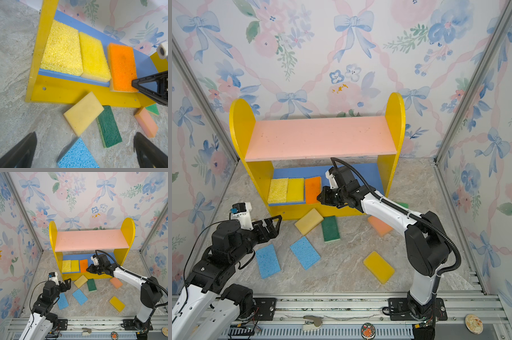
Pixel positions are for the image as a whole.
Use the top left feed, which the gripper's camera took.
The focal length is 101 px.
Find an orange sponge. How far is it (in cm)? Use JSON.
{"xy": [121, 65], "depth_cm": 25.7}
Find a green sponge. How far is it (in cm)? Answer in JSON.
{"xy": [152, 108], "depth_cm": 53.1}
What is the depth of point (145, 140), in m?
0.079
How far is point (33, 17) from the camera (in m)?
0.428
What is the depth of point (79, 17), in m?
0.532
